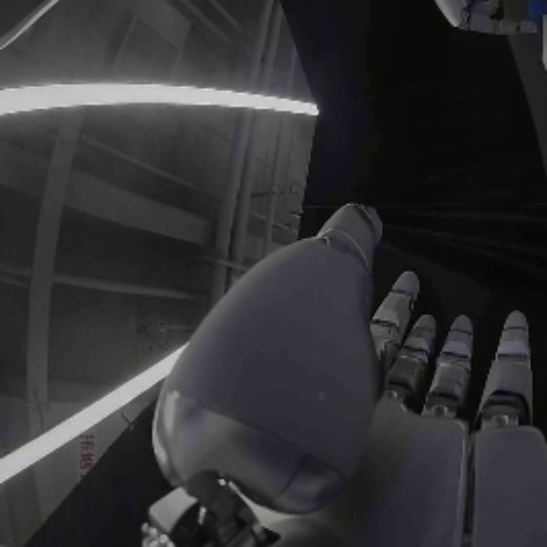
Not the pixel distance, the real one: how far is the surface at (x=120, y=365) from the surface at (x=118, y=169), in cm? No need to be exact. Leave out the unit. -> 122
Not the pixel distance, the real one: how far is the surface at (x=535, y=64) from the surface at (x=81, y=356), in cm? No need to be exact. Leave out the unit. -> 264
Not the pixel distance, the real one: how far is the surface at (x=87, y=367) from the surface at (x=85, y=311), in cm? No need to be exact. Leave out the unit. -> 35
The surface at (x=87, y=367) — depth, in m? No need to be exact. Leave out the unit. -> 1.97
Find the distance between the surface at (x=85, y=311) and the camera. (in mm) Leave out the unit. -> 1943
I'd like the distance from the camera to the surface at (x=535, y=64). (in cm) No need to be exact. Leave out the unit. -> 24
